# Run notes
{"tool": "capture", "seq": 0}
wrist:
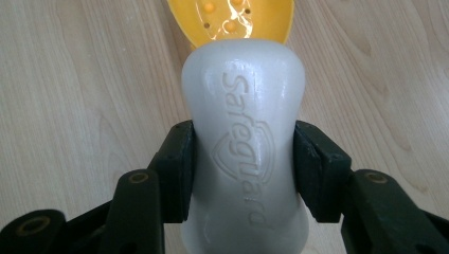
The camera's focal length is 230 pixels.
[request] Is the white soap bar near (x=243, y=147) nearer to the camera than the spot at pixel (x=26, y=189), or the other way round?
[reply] the white soap bar near (x=243, y=147)
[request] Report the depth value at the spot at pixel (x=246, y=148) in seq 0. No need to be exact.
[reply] 82 mm
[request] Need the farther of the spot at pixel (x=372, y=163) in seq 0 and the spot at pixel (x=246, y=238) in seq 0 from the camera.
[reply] the spot at pixel (x=372, y=163) in seq 0
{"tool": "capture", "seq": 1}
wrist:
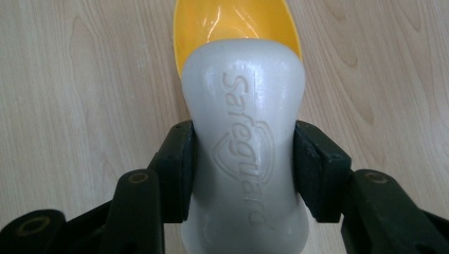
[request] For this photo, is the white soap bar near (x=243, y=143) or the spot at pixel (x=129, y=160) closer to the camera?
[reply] the white soap bar near (x=243, y=143)
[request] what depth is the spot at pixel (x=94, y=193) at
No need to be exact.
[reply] 188 mm
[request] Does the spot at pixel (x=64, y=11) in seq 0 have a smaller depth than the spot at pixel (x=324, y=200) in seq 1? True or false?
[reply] false
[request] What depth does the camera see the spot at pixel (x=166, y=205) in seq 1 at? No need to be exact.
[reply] 73 mm
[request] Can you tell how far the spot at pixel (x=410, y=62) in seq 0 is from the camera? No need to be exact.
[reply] 186 mm
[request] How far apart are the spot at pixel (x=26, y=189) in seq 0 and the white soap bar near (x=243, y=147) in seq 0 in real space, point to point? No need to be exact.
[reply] 197 mm
